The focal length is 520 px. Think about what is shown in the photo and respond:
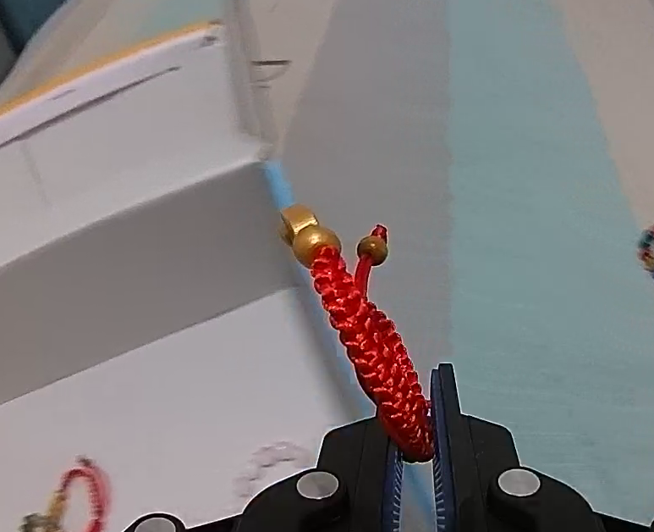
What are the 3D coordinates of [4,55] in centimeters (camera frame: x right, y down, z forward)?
(-62.0, -38.0, 78.0)

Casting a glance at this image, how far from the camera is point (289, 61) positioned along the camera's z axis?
556 mm

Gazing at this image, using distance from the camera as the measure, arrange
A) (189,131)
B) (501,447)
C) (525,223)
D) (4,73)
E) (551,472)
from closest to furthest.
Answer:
(501,447) < (551,472) < (525,223) < (189,131) < (4,73)

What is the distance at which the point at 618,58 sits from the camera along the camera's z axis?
486mm

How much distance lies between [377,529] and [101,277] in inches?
10.85

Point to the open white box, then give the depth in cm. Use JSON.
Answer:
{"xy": [148, 385], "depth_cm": 34.3}

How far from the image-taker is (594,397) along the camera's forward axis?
0.28m

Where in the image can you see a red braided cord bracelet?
(372, 355)

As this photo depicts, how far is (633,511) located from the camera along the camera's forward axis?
240 millimetres

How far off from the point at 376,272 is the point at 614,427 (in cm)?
19.2

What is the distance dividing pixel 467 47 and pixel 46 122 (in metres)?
0.45

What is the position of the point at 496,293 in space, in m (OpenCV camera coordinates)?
(0.113, 0.019, 0.338)

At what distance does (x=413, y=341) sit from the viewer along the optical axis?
0.33 metres

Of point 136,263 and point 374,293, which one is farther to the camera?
point 374,293

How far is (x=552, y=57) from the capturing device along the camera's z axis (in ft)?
1.63

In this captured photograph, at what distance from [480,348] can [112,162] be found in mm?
378

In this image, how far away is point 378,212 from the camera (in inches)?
15.68

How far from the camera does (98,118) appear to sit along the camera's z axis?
45.8 cm

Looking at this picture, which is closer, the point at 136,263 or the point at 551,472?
the point at 551,472
